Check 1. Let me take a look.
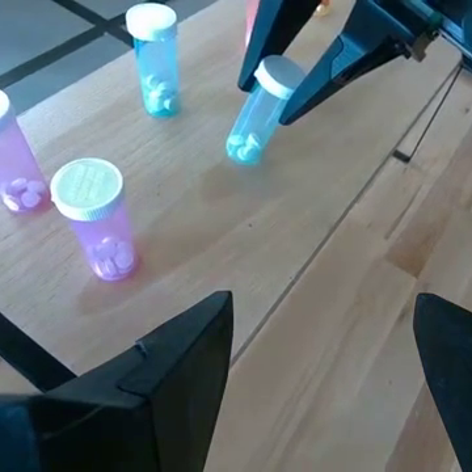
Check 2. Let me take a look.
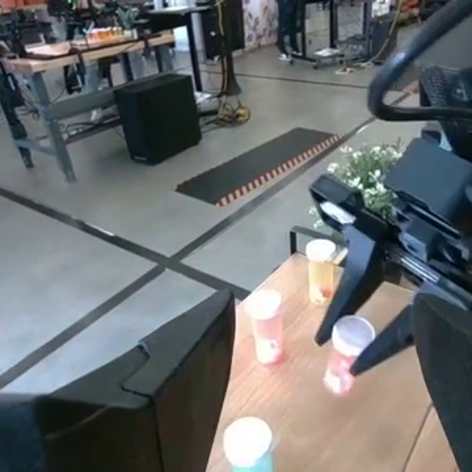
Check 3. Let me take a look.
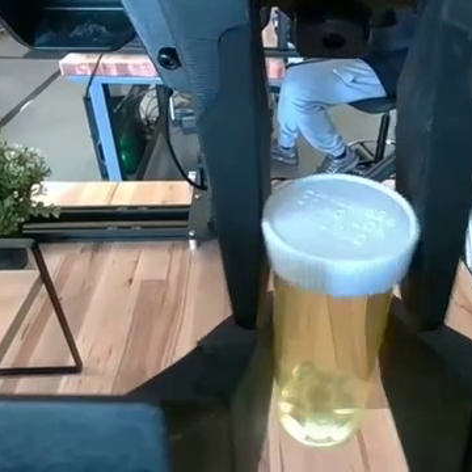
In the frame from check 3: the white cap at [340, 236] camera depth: 78 mm
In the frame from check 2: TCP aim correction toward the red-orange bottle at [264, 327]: 34 mm left / 122 mm down
